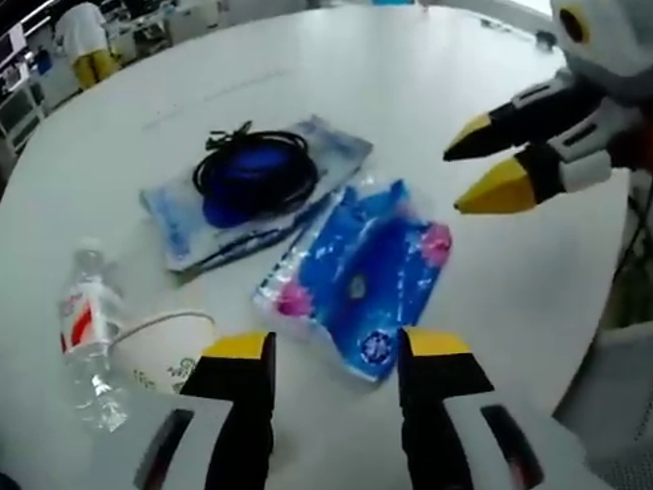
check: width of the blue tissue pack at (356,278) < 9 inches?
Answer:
Yes
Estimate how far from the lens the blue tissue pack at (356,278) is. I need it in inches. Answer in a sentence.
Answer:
The depth of the blue tissue pack at (356,278) is 7.1 inches.
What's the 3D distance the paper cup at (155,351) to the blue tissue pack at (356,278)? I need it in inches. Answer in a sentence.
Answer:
The distance from the paper cup at (155,351) to the blue tissue pack at (356,278) is 5.1 inches.
